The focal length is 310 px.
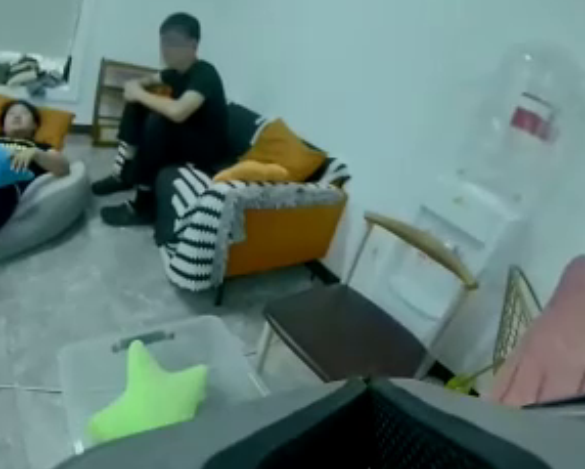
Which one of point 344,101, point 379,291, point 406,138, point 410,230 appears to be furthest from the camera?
point 344,101

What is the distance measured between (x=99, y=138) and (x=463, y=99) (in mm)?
2660

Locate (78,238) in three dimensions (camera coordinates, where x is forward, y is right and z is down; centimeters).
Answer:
(140.9, -103.6, 2.4)

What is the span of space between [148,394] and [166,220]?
0.824 m

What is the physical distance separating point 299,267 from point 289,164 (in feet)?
2.016

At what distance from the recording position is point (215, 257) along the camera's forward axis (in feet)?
3.830

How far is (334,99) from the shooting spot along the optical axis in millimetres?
1472

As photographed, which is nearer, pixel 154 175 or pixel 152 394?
pixel 152 394

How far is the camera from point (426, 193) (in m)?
0.904

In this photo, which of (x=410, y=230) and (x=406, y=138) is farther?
(x=406, y=138)

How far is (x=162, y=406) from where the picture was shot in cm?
71.6

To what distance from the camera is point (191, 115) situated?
1.490m

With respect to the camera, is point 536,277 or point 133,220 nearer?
point 536,277

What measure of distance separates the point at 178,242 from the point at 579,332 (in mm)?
1269

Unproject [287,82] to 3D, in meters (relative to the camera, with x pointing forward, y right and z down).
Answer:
(1.727, -0.052, -0.890)

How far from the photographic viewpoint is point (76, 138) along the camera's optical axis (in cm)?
240.4

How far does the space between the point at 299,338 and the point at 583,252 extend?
3.087 ft

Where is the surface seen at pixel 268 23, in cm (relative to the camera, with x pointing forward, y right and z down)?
(182.5, -20.1, -138.0)

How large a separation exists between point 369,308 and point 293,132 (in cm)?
117.3

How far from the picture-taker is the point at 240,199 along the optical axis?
42.17 inches

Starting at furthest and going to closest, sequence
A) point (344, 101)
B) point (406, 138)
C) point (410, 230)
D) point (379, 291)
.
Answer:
point (344, 101) > point (406, 138) > point (379, 291) > point (410, 230)

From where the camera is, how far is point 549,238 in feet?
2.685

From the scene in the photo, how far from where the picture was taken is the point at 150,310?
1202mm
